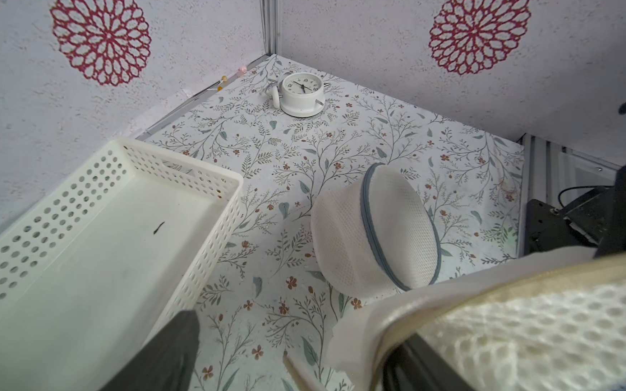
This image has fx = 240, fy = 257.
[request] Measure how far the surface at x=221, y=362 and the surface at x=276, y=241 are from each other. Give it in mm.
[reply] Roughly 163 millimeters.
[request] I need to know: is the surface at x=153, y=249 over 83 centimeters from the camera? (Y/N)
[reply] N
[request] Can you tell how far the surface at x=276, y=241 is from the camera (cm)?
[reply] It's about 39 centimeters away.
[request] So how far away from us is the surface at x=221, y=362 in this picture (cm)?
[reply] 30 centimeters from the camera.
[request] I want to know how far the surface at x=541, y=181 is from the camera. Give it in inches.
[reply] Depth: 21 inches.
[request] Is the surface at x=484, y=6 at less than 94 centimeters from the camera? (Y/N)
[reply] Y
